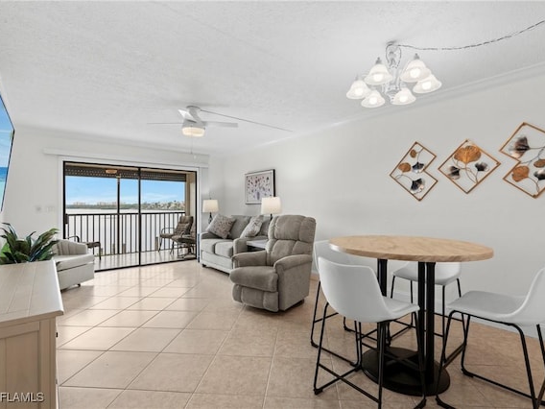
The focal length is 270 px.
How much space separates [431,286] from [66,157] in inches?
213

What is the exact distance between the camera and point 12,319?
1.03m

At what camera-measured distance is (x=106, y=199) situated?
21.1 feet

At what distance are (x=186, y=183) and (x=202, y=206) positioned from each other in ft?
5.67

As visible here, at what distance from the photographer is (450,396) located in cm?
164

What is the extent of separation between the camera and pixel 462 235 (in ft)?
8.88

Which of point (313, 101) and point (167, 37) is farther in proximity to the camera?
point (313, 101)

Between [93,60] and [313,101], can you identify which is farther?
[313,101]

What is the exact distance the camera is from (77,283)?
13.1 ft

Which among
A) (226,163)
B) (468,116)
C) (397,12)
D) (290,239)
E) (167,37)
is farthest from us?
(226,163)

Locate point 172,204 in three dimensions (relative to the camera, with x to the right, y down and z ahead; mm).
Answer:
(-2627, 14, 7291)

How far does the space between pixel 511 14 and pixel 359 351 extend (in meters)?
2.50

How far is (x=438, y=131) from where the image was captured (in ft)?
9.49

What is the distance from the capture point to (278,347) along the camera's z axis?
7.44 ft

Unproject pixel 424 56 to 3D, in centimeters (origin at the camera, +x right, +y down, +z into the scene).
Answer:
(124, -121, 216)

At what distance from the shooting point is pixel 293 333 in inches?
98.5

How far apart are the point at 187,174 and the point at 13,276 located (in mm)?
5834

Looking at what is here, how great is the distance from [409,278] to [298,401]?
4.35 feet

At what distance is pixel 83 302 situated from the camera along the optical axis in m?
3.40

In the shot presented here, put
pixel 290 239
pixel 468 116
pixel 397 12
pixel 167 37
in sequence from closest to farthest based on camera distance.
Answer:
pixel 397 12
pixel 167 37
pixel 468 116
pixel 290 239

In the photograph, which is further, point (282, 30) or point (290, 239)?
point (290, 239)

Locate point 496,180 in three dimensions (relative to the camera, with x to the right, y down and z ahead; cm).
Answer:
(214, -23, 248)

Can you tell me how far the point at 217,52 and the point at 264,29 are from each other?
0.48 meters
